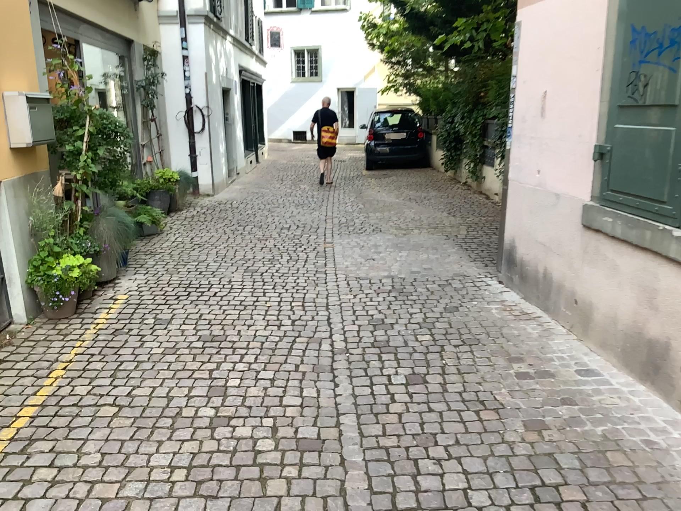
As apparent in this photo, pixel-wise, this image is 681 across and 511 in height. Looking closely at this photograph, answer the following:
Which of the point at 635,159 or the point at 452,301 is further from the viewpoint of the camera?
the point at 452,301

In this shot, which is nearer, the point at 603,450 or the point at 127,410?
the point at 603,450

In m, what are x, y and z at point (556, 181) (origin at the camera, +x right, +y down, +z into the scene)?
(1.51, -0.51, 3.86)

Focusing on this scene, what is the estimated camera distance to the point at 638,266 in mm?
3014

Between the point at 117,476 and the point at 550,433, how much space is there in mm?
1912

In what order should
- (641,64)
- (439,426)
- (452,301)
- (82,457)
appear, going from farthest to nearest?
(452,301) → (641,64) → (439,426) → (82,457)

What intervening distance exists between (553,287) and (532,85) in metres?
1.50

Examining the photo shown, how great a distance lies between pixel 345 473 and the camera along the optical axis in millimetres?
2363

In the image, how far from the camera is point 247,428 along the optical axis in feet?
8.81

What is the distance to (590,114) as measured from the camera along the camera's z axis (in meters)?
3.43

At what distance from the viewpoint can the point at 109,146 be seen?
458cm

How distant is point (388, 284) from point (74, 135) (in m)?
2.83

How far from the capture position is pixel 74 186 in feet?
14.5

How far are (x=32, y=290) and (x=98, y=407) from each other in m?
1.58

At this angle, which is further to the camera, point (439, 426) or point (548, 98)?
point (548, 98)

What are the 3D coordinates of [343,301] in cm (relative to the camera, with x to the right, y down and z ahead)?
(7, 36, 453)

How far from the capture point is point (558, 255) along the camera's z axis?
386 centimetres

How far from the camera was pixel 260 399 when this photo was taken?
2959 mm

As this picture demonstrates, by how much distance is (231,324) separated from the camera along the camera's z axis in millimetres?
3975

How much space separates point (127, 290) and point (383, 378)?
254 centimetres

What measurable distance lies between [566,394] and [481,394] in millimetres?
438

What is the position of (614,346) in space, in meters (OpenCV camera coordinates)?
(1.60, 0.52, 3.24)

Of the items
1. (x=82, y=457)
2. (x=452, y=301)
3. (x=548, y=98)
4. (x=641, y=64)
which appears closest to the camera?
(x=82, y=457)
